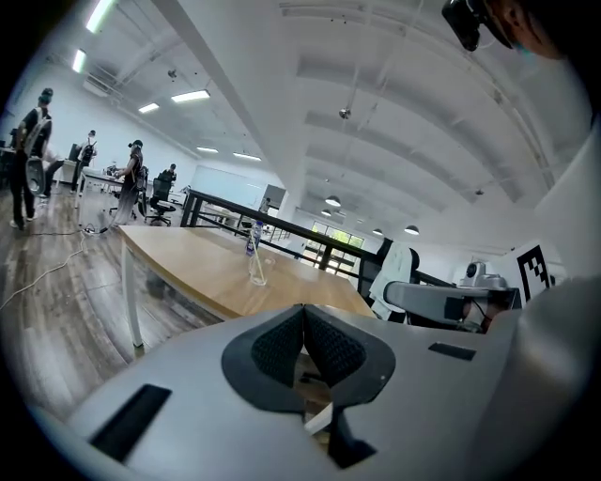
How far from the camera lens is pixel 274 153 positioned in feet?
8.799

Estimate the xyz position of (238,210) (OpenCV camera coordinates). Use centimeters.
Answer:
(-58.5, -25.7, 123.1)

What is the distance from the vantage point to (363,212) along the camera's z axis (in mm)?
6366

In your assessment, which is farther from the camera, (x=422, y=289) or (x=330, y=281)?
(x=330, y=281)

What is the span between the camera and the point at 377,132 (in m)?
2.677

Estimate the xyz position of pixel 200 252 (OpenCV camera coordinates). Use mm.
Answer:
(-461, 62, 567)

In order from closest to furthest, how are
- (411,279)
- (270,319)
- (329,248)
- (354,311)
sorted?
(270,319), (354,311), (411,279), (329,248)

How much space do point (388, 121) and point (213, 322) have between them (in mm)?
4335

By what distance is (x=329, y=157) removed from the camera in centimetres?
411.4

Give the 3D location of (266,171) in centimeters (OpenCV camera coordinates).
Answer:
(-144.8, -276.6, 540.8)

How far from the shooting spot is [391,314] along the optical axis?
0.782 metres

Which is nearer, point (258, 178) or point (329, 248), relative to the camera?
point (329, 248)

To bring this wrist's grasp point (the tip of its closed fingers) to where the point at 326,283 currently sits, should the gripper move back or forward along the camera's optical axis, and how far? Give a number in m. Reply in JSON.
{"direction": "forward", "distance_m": 0.702}

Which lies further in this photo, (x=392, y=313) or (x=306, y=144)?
(x=306, y=144)

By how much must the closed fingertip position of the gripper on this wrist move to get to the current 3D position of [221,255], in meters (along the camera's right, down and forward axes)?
(-0.403, 0.027, 0.531)

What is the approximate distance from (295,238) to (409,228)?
17.117 ft

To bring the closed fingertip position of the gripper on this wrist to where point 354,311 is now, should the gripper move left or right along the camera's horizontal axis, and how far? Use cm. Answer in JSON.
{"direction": "right", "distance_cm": 22.1}

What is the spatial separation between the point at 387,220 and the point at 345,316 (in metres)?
7.371

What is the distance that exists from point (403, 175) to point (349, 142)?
1.917m

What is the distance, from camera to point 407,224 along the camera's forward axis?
5698 millimetres

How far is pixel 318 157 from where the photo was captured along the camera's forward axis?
4.269 m

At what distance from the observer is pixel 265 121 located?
180.2 cm

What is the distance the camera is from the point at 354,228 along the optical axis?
696.0 cm

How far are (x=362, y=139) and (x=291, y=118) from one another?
188.0 centimetres

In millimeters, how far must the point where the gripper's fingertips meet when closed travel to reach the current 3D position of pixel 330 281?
809

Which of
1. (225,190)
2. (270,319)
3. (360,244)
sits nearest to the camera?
(270,319)

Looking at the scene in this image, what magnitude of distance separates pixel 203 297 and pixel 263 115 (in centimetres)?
241.6
